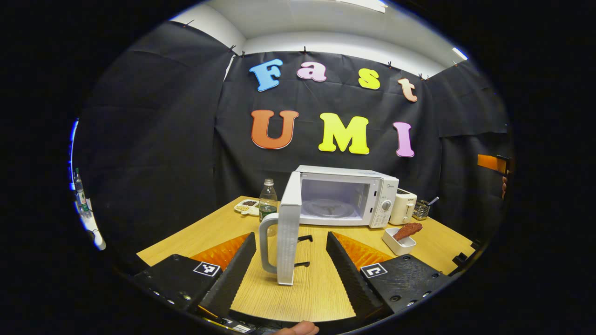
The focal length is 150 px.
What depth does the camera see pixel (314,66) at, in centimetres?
Maybe 87.3 cm.
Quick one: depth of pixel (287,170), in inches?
I'd say 36.0 in.
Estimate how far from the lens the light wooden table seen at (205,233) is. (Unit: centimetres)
About 38.9 cm from the camera.
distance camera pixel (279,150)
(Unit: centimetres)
About 91.3 cm.
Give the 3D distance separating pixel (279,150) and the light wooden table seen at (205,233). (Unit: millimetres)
About 675 mm apart.
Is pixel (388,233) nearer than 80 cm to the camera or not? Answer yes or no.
yes
